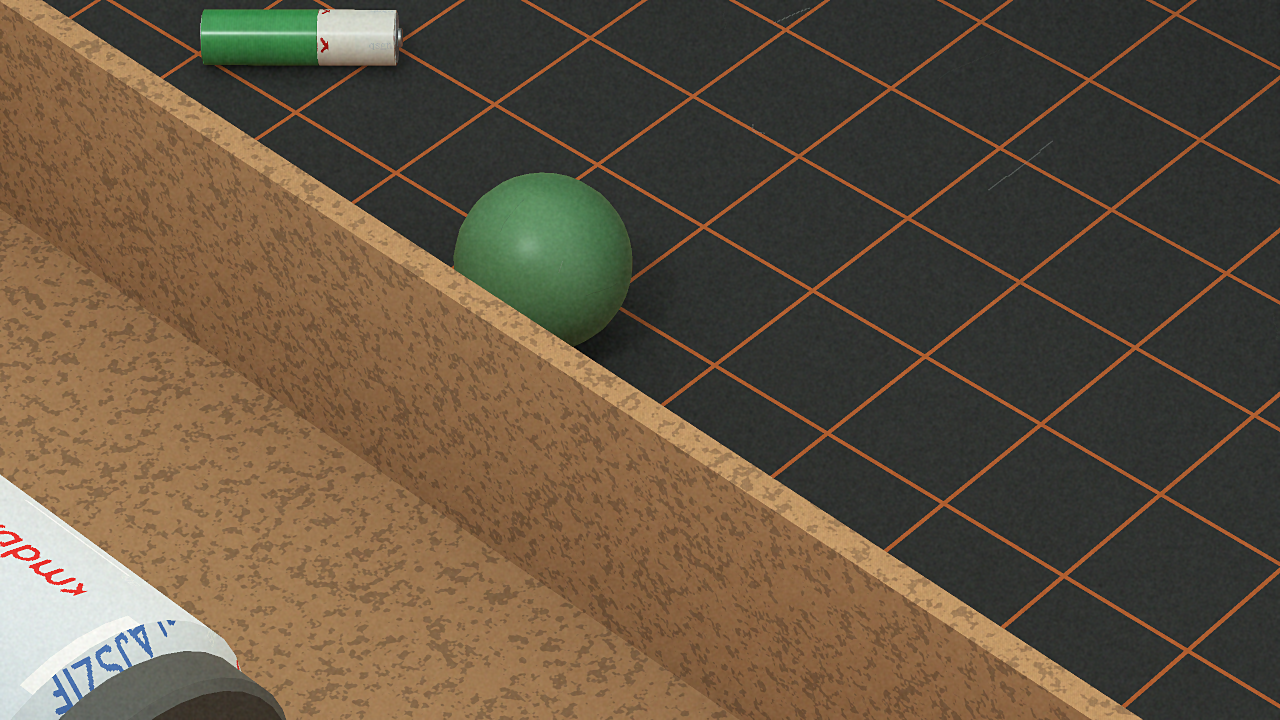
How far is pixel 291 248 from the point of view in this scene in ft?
3.75

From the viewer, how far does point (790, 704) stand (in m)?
1.09

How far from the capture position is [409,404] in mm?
1141

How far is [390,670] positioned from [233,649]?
3.6cm

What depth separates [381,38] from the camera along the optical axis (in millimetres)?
1272

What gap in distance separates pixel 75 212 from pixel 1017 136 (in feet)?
0.78

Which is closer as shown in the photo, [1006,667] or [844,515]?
[1006,667]

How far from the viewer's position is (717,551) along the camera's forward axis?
1.08 m

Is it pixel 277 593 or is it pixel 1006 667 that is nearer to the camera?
pixel 1006 667

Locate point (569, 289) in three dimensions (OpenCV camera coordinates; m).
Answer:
(-0.017, -0.017, 1.173)

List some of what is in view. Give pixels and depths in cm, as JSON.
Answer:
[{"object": "ball", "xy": [549, 253], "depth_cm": 117.1}]

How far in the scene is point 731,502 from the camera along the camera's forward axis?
106.3cm

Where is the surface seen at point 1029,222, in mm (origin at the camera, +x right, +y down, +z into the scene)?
(96, -34, 1233)

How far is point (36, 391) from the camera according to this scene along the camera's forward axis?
1.19 m

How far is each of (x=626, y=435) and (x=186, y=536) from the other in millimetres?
127

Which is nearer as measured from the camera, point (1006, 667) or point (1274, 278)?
point (1006, 667)

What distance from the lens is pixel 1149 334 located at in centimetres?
120.2

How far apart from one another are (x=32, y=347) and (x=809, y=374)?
187 mm
